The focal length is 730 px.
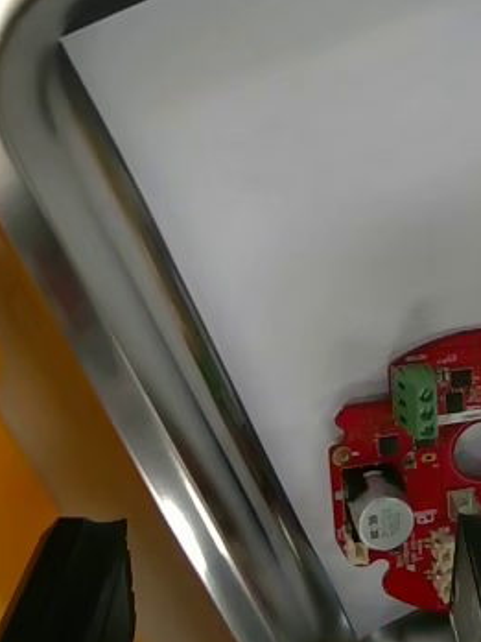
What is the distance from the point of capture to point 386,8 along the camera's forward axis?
16.1 centimetres

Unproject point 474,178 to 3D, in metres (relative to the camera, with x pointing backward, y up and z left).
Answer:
(-0.183, 0.037, -0.061)

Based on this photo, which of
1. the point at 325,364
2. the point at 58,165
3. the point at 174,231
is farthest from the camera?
the point at 325,364

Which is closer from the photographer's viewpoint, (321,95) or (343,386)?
(321,95)

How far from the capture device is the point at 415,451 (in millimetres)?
213

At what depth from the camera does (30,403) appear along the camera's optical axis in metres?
0.210

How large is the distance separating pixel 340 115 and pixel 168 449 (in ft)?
0.299

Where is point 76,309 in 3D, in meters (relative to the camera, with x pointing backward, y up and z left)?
(-0.164, 0.003, 0.036)

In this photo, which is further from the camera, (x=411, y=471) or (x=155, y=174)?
(x=411, y=471)

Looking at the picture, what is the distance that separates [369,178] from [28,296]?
94 millimetres

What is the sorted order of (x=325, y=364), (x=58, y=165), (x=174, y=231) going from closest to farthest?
1. (x=58, y=165)
2. (x=174, y=231)
3. (x=325, y=364)

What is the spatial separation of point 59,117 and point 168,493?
9.4 centimetres

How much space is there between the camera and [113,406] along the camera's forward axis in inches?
6.97

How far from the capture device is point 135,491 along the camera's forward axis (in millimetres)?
225

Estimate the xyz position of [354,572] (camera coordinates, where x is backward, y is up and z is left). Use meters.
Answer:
(-0.240, -0.078, -0.036)

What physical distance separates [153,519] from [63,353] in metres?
0.061

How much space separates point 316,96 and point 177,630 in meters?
0.175

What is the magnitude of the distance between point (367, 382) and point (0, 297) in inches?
4.03

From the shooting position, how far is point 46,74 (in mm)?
156

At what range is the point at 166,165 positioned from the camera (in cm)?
17.7

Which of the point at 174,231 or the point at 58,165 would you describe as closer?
the point at 58,165

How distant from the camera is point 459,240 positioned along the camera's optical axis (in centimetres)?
19.1

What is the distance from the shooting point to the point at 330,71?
168 millimetres
